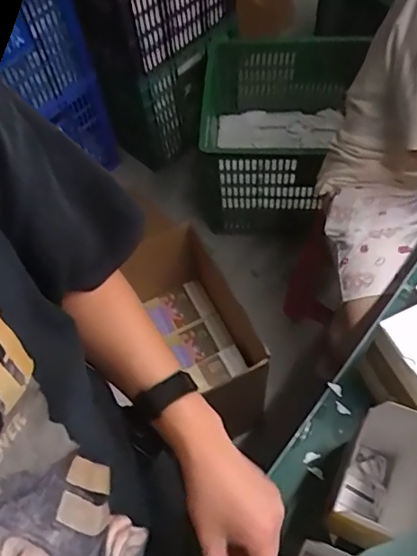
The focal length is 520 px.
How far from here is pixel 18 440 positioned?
30.4cm

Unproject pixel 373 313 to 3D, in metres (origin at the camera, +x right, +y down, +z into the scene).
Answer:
(0.313, 0.068, 0.992)

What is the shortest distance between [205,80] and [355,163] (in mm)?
746

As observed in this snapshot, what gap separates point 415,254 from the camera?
1.08 meters

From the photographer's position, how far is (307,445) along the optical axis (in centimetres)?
71.6

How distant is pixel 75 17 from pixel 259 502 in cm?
143.8

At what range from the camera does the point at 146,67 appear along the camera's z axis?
5.051 feet

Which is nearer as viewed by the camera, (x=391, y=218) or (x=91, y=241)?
(x=91, y=241)

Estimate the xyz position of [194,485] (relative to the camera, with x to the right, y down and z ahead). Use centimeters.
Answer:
(-1.2, 17.8, 44.5)

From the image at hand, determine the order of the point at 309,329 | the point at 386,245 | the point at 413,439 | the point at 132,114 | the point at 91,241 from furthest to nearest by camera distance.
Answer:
1. the point at 132,114
2. the point at 309,329
3. the point at 386,245
4. the point at 413,439
5. the point at 91,241

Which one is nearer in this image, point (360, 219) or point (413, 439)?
point (413, 439)

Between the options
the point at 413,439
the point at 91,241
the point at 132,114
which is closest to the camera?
the point at 91,241

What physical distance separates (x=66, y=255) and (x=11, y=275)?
0.09 meters

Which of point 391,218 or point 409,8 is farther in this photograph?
point 391,218

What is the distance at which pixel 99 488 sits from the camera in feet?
1.31

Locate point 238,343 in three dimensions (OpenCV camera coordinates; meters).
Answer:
(0.071, 0.154, 1.231)

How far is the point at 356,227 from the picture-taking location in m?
1.04

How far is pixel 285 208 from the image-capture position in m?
1.62

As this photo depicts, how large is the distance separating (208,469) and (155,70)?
1368mm

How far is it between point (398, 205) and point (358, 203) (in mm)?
84

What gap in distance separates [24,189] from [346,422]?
0.56 meters

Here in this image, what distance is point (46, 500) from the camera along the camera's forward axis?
34.2 centimetres

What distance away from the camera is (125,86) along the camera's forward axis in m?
1.64
